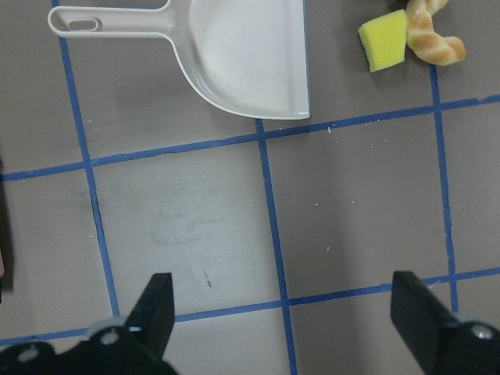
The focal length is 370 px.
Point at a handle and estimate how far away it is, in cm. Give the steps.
Location: (68, 21)
Edges: (48, 21), (175, 21)
Apparent size = 175 - 48 = 127 px
True size ~ 13.5 cm
Depth = focal length * true size / apparent size = 370 * 13.5 / 127 = 39.3 cm
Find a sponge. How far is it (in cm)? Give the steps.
Location: (383, 34)
Edges: (380, 17), (394, 64)
Apparent size = sqrt((394 - 380)**2 + (64 - 17)**2) = 49 px
True size ~ 6.1 cm
Depth = focal length * true size / apparent size = 370 * 6.1 / 49 = 46.1 cm
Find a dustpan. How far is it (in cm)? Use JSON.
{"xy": [240, 48], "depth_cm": 48.2}
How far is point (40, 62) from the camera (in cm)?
48.3
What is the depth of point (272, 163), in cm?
50.1
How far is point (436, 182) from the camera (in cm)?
50.6
